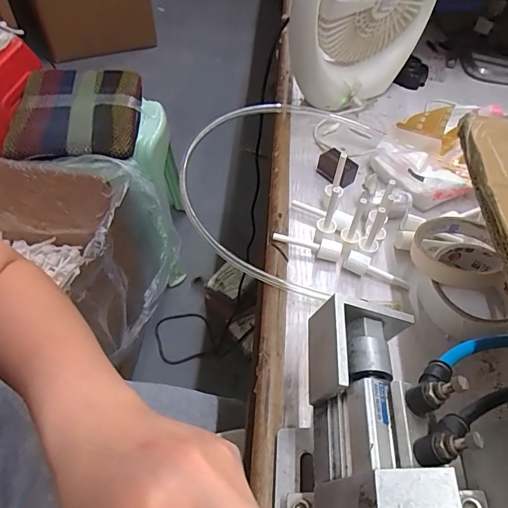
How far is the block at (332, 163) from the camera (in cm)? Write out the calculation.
Edges: (319, 156), (354, 180)
True size: about 4.7 cm
Apparent size = sqrt((354 - 319)^2 + (180 - 156)^2) = 42 px
Focal length: about 420 px
Depth = focal length * true size / apparent size = 420 * 4.7 / 42 = 47.0 cm
